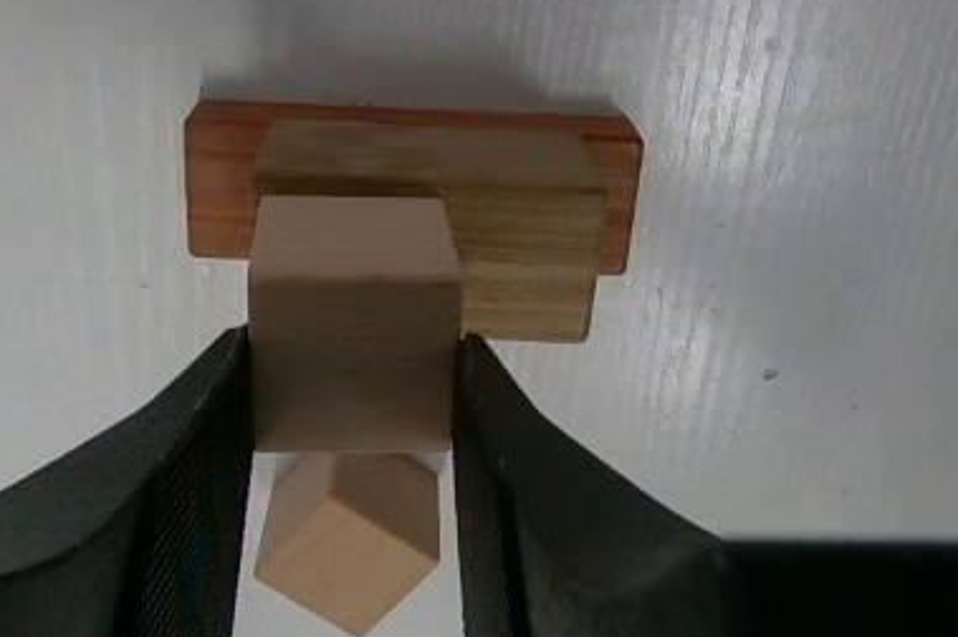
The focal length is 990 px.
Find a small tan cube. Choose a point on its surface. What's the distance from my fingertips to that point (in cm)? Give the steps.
Where the fingertips would meet: pixel (353, 351), depth ≈ 14.9 cm
Small tan cube: pixel (355, 519), depth ≈ 21.1 cm
Forward = object depth - fingertip depth = 21.1 - 14.9 = 6.2 cm
Right of the fingertips ≈ -0.2 cm
Down from the fingertips ≈ 4.3 cm
Distance = sqrt(forward^2 + right^2 + down^2) = sqrt(6.2^2 + (-0.2)^2 + 4.3^2) = 7.5 cm
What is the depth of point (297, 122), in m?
0.188
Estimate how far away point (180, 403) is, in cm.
11.2
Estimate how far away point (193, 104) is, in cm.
20.4
